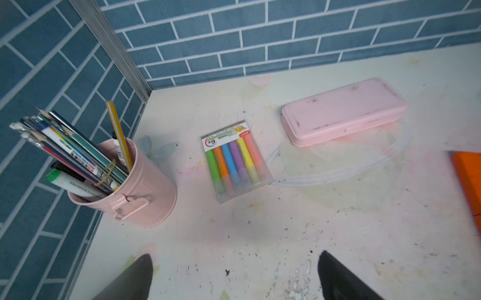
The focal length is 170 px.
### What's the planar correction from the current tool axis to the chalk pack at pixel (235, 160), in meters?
It's 0.001 meters to the right and 0.052 meters down.

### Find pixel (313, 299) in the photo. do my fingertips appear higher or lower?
In the photo, the fingertips appear higher than pixel (313, 299).

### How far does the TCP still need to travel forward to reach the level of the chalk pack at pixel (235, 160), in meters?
Still 0.211 meters.

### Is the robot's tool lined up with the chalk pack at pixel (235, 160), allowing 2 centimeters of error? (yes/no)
No.

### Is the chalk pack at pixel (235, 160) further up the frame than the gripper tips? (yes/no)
Yes.

